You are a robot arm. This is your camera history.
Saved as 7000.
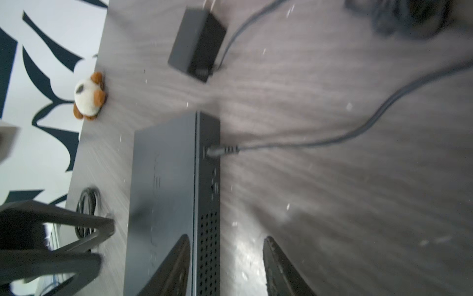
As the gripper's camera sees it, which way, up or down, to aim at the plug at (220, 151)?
up

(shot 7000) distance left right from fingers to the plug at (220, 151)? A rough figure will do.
left 4 millimetres

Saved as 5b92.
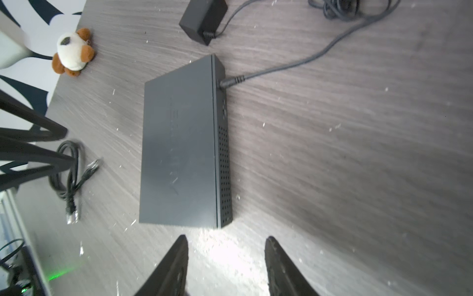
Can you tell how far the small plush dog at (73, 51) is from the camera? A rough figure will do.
~320 millimetres

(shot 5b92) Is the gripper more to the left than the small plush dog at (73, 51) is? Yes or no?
no

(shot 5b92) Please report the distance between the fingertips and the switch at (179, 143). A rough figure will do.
~110 millimetres

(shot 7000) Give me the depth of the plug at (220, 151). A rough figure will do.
~120 millimetres

